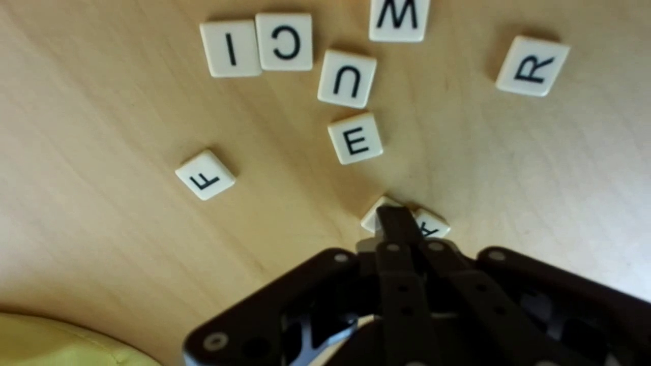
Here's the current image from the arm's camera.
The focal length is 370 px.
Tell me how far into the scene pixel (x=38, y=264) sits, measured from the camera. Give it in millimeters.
195
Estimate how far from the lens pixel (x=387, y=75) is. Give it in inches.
5.4
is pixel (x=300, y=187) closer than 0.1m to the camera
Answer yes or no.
No.
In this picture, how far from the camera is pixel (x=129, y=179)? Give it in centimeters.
16.4
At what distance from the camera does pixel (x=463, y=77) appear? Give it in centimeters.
13.8
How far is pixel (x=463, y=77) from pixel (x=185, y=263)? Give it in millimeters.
157
